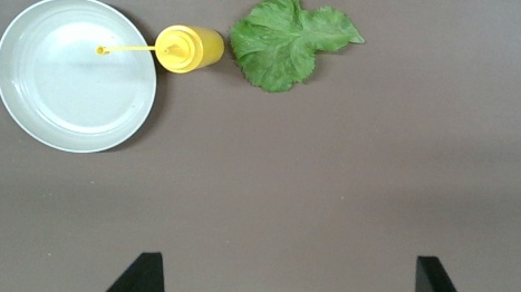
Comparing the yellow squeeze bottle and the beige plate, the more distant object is the beige plate.
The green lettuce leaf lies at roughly 22 inches from the camera.
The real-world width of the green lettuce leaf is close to 6 inches.
